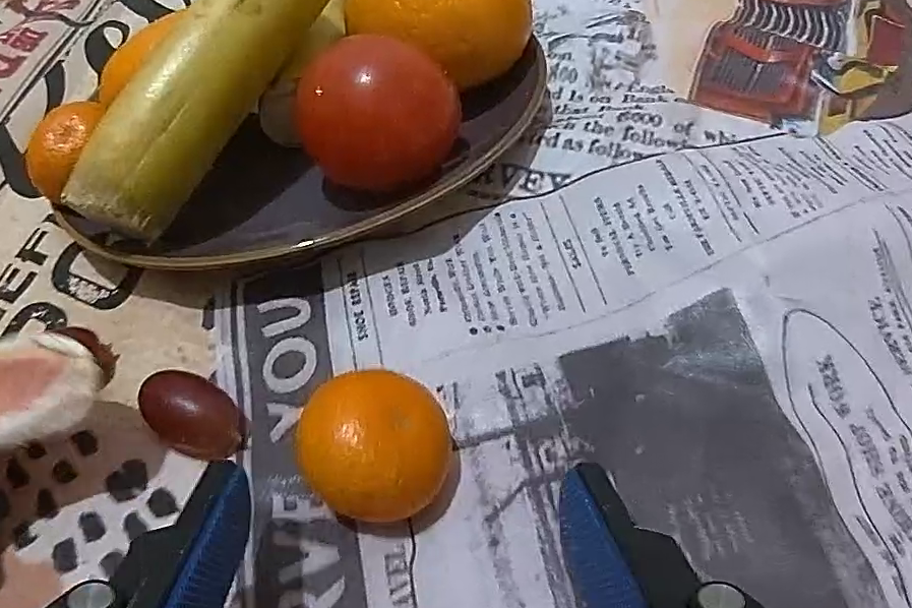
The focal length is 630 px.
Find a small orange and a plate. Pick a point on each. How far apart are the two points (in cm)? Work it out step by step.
Small orange: at (370, 436), depth ≈ 12.8 cm
Plate: at (263, 206), depth ≈ 20.2 cm
Difference across the image ≈ 7.3 cm
Depth difference = 20.2 - 12.8 = 7.4 cm
Straight-line distance = √(difference across the image² + depth difference²) = √(7.3² + 7.4²) = 10.4 cm
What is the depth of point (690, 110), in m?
0.204
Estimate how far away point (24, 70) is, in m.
0.315
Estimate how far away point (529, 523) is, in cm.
13.4
